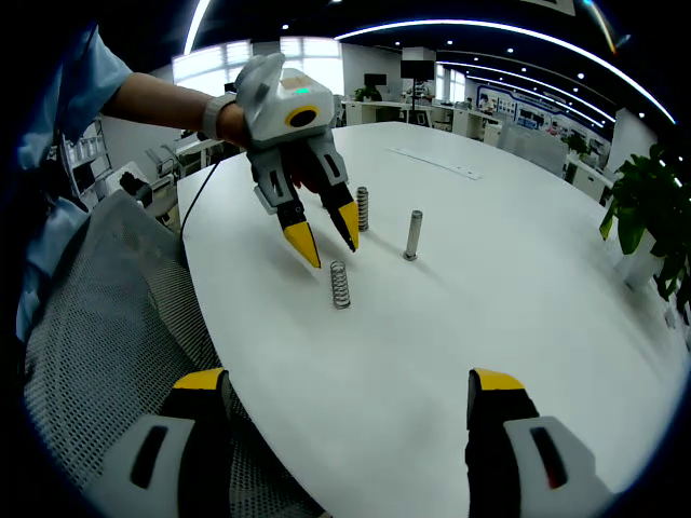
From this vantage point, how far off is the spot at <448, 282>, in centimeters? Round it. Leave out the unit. 23
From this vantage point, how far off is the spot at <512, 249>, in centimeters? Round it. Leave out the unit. 27
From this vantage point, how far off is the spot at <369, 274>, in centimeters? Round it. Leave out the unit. 24
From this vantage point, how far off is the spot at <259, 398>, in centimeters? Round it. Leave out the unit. 15
